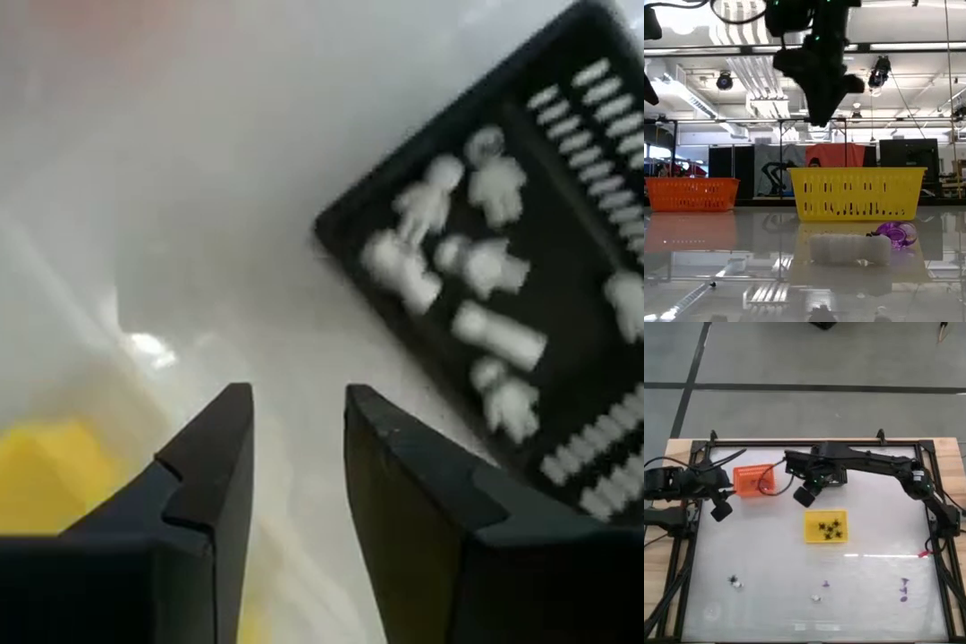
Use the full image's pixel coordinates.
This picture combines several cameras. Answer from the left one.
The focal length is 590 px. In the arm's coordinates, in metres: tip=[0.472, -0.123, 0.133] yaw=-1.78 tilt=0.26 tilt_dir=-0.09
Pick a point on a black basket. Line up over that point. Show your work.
Black basket: pixel (544, 269)
Where the gripper would land: (291, 332)
Error right in the image ≈ 0.103 m
Error up in the image ≈ 0.026 m
Image right, in the arm's axes = (cos(yaw), sin(yaw)) = (cos(-1.78), sin(-1.78)) = (-0.208, -0.978)
Image up, in the arm's axes = (-sin(yaw), cos(yaw)) = (0.978, -0.208)
Move = error right × image right + error up × image up = 0.103 × (-0.208, -0.978) + 0.026 × (0.978, -0.208) = (0.004, -0.106) m
Goal = tip + move = (0.472, -0.123) + (0.004, -0.106) = (0.476, -0.229) m
Distance to move = √(0.004² + (-0.106)²) = 0.106 m
Lined up before moving (within 0.02 m)? 0.106 ≥ 0.02, so no
